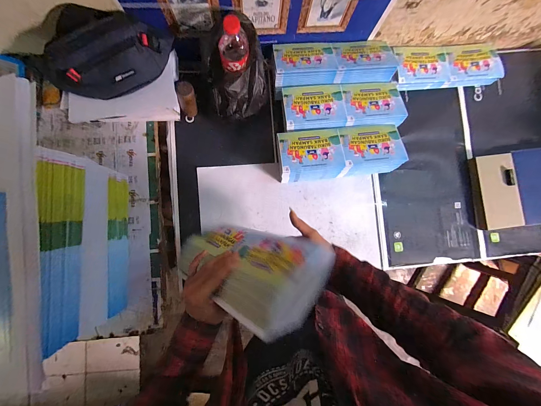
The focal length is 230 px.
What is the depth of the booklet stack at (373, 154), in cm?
60.2
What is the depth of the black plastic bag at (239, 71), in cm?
53.7
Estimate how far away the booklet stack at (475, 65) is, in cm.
66.3
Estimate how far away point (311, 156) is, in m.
0.55
